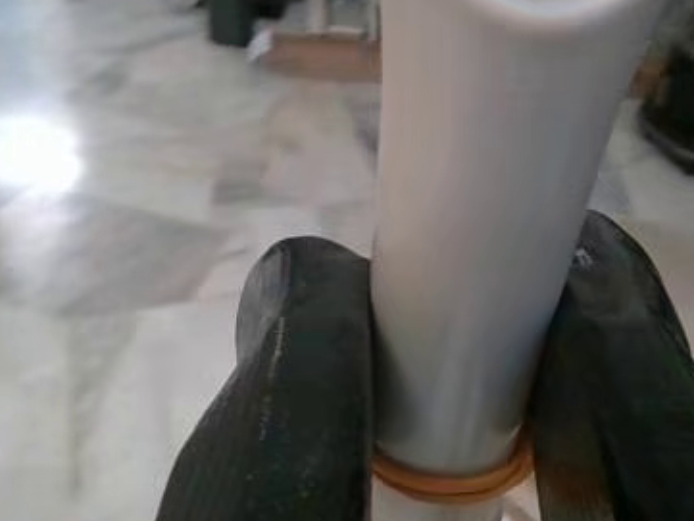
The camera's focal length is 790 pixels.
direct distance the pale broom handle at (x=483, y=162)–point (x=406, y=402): 3 cm
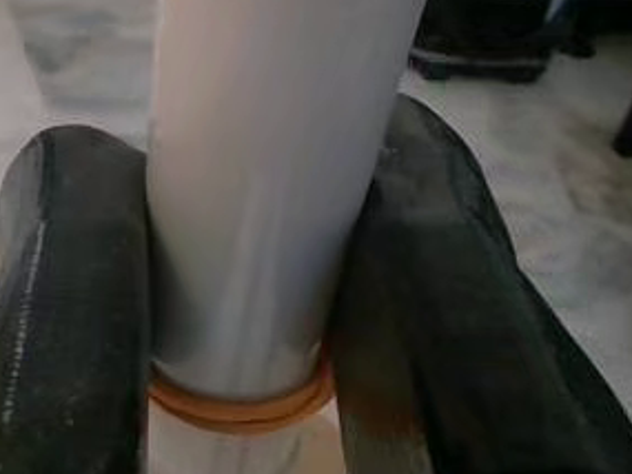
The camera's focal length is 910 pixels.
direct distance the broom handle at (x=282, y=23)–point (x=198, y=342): 4 cm
